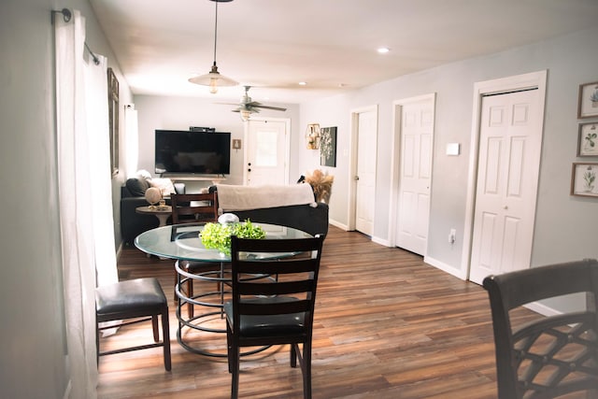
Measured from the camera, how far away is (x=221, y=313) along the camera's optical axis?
10.6ft

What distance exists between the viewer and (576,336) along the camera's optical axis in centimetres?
113

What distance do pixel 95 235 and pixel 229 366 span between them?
1230 millimetres

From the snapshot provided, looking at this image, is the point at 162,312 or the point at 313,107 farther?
the point at 313,107

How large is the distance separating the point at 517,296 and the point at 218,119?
8.71 meters

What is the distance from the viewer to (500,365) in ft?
3.47

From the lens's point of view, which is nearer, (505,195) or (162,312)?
(162,312)

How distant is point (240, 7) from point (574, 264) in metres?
2.73

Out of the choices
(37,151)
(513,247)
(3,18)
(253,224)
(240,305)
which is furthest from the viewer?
(513,247)

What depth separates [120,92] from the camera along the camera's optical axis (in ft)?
18.9

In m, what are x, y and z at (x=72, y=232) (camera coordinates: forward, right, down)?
(1.97, -1.05, 0.15)

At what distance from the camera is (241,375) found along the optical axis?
2574 millimetres

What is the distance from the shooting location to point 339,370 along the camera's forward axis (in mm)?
2656

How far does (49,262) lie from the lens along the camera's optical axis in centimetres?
189

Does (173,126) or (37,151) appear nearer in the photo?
(37,151)

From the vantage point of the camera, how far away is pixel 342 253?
5668mm

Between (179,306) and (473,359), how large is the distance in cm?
202

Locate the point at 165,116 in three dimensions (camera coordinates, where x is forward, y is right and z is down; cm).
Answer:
(888, -278, -174)

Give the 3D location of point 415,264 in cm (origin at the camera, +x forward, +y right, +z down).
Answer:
(523, 143, 80)

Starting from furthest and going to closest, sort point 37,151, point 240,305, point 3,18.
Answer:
point 240,305 > point 37,151 > point 3,18

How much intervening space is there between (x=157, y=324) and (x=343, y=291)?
191 cm

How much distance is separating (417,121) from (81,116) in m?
4.46

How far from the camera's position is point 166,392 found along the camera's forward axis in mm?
2352
